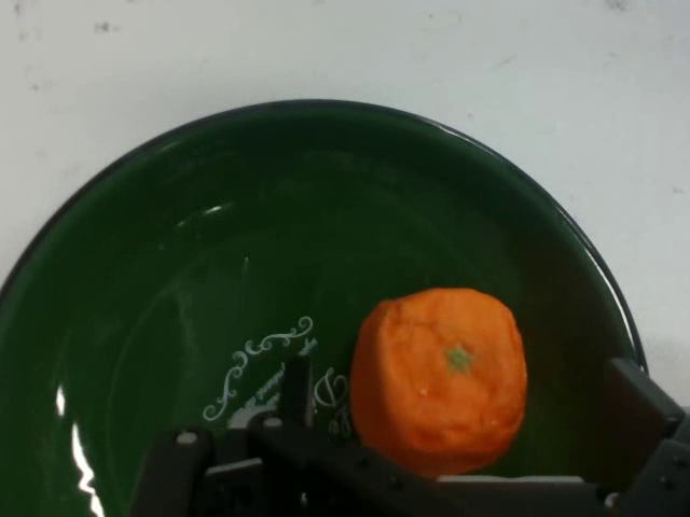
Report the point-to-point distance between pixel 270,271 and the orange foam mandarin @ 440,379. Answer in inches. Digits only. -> 3.5
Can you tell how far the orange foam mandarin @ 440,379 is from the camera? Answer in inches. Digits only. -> 7.6
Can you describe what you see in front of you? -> I'm looking down at a shiny dark green dish with decorative pale lettering and scrollwork on it. Inside it is an orange, mandarin-like object with a small green mark on top, and my black gripper fingers reach in from the bottom of the view. The dish sits on a pale, slightly marked surface.
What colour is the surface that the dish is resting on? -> White, with some dark specks
